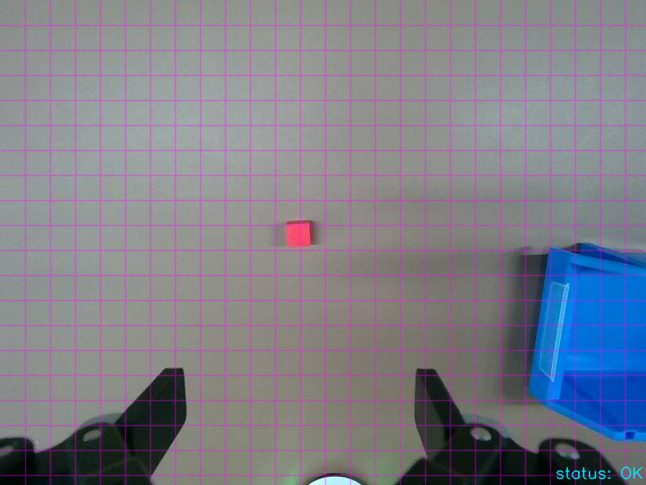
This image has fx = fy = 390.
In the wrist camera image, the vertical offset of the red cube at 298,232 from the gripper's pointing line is 46 mm up.
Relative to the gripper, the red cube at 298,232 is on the left.
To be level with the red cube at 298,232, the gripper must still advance 419 mm.
